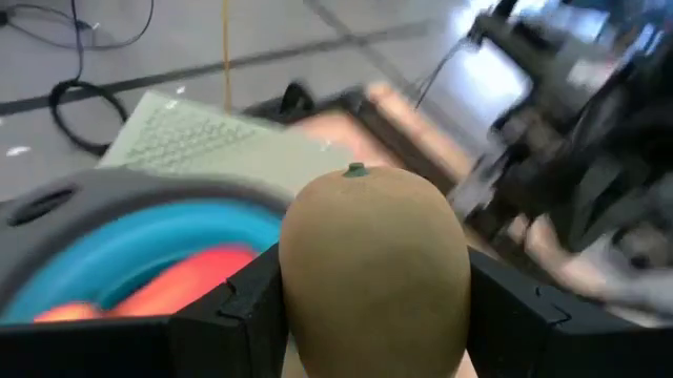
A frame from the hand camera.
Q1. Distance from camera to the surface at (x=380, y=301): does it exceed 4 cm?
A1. Yes

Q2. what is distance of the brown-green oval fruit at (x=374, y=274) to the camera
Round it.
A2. 7 cm

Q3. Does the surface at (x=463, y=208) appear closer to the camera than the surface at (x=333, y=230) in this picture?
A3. No

